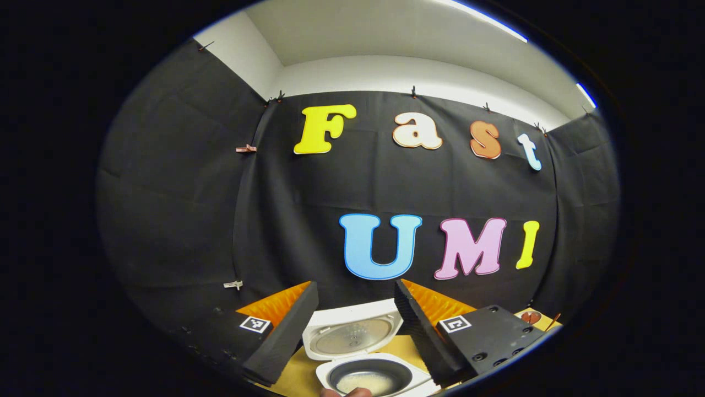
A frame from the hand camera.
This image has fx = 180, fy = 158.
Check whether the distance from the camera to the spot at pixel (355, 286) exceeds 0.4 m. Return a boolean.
True
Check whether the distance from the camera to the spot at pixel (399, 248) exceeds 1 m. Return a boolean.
False
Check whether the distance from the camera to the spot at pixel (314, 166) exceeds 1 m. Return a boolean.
False
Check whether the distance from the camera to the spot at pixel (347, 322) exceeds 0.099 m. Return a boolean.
True
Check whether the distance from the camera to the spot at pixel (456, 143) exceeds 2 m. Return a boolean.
False
